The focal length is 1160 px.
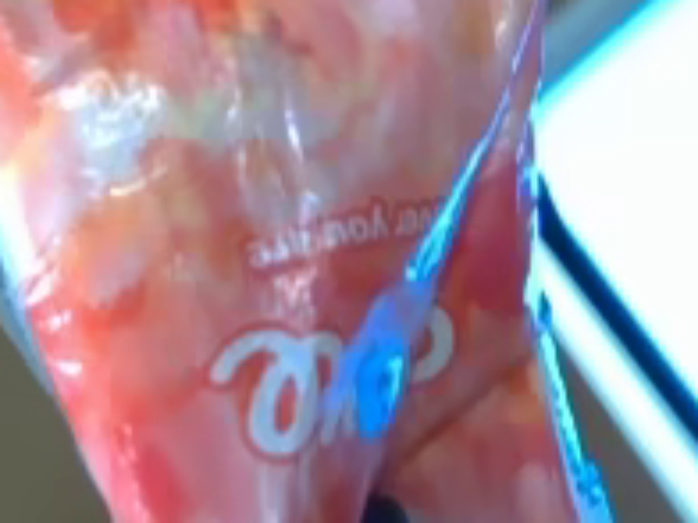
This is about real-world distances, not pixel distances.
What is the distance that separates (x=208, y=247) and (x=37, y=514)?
1.060ft

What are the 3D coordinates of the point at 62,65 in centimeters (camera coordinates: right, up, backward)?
(-2.0, 1.4, -7.9)

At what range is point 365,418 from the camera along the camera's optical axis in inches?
3.45

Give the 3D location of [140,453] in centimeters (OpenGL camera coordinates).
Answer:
(-1.4, -1.3, -7.9)

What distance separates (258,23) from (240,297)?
0.020m

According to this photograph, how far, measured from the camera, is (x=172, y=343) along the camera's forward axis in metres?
0.079

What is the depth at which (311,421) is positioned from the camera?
8.4 cm

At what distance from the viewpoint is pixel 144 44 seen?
81 mm

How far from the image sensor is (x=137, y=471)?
0.079 metres

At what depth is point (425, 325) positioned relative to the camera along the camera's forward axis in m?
0.094

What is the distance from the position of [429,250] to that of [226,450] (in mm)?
23

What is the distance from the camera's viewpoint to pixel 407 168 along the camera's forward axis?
0.090m

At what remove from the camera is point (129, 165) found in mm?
79

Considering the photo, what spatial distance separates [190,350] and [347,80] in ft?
0.079

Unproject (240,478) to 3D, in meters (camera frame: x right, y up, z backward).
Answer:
(-0.008, -0.015, -0.081)

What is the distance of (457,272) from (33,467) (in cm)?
29.6

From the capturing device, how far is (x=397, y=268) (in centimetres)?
8.9
